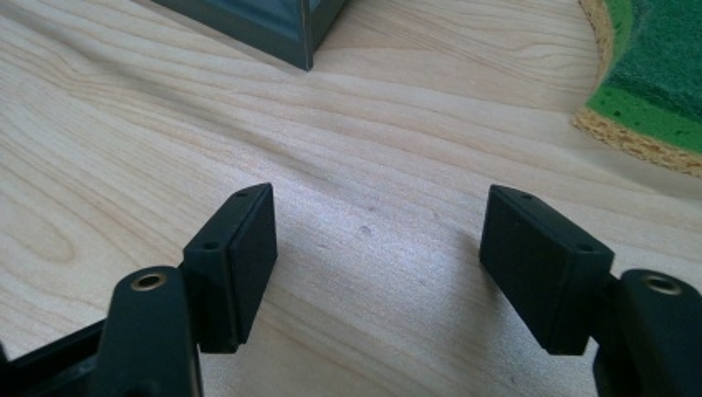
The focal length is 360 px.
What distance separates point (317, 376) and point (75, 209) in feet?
0.302

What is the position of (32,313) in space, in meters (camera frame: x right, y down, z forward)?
(-0.087, 0.031, 0.098)

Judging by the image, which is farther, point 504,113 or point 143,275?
point 504,113

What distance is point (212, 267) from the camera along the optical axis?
0.066 m

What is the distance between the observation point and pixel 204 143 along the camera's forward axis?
12.5 centimetres

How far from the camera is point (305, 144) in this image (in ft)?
0.411

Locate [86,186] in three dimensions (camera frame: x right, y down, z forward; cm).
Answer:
(-8.6, -0.4, 11.7)

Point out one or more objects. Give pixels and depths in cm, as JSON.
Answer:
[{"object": "sponge", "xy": [654, 83], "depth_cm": 10.5}]

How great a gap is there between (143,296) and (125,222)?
0.063m

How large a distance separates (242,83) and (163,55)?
0.126ft

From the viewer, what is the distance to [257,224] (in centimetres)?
8.1

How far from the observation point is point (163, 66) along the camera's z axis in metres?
0.143

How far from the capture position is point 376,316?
0.324ft

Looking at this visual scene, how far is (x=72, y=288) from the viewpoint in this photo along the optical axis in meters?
0.101

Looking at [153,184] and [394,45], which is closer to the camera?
[153,184]

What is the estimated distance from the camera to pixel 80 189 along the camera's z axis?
0.117m

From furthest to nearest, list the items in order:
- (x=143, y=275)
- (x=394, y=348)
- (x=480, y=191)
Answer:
(x=480, y=191), (x=394, y=348), (x=143, y=275)

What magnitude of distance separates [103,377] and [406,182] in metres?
0.093
